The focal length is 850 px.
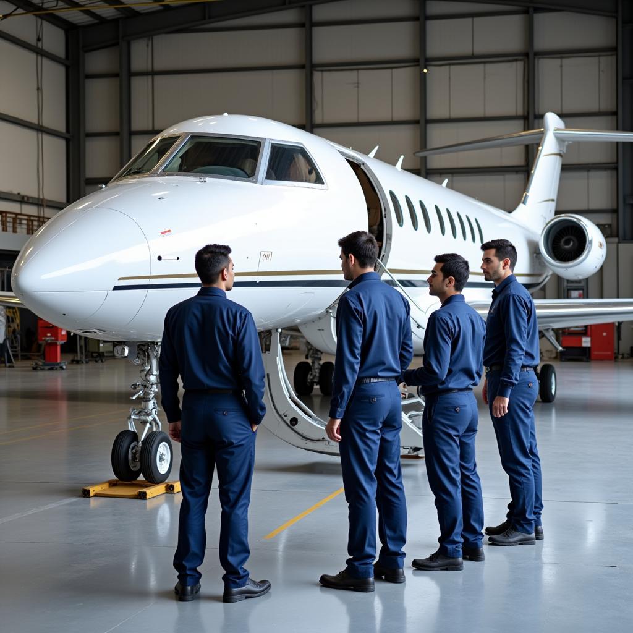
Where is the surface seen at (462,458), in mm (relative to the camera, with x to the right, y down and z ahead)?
(872, 854, 5105)

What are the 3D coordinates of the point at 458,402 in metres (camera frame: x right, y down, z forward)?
(0.82, 0.50, 4.94)

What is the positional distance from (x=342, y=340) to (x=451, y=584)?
4.80ft

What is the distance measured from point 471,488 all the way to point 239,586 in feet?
5.11

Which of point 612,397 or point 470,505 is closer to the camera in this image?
point 470,505

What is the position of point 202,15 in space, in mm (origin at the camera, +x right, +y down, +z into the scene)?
(-4164, -10981, 31109)

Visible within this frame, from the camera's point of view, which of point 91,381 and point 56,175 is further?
point 56,175

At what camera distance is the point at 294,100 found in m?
31.0

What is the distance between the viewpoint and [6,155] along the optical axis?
29375 mm

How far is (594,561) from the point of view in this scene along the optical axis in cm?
505

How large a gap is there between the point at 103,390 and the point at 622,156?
1999 cm

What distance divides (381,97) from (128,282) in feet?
83.2

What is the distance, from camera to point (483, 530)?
5695 mm

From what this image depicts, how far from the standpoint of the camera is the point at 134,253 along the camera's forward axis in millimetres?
6328

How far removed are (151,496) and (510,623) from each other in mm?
3627

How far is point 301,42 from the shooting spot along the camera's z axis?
101 feet

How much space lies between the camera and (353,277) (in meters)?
4.80

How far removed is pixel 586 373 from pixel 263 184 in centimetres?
1608

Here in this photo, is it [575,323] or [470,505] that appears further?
[575,323]

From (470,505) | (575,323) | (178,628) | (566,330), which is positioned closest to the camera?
(178,628)

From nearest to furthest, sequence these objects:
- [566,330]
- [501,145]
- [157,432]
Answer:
[157,432] → [501,145] → [566,330]

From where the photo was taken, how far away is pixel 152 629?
3984mm

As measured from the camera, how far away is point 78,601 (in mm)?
4402
